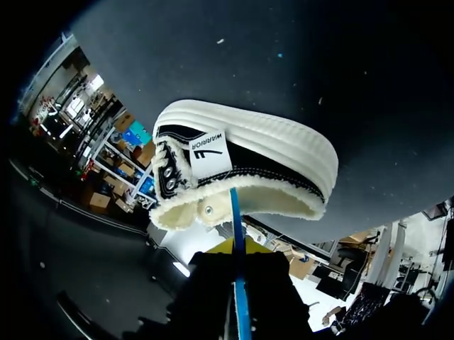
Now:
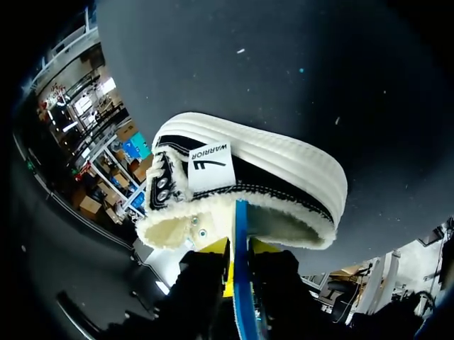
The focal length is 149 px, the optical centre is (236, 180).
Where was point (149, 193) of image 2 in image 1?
[158, 182]
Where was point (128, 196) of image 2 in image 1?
[135, 183]
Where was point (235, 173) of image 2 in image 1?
[231, 159]
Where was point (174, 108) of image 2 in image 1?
[167, 97]
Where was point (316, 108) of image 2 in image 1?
[299, 90]
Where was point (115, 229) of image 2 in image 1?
[128, 218]
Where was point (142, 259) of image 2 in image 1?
[158, 242]
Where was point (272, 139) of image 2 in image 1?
[261, 120]
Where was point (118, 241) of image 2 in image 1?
[132, 230]
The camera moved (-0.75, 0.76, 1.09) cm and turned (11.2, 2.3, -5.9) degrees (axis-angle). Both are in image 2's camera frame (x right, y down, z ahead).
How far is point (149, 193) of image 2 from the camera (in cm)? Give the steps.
Same point in image 1: (158, 182)
Lens distortion: too large to triangulate
Depth by eye ≈ 11.6 cm
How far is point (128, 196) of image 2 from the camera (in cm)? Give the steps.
Same point in image 1: (135, 183)
Lens distortion: too large to triangulate
Depth by eye ≈ 261.5 cm
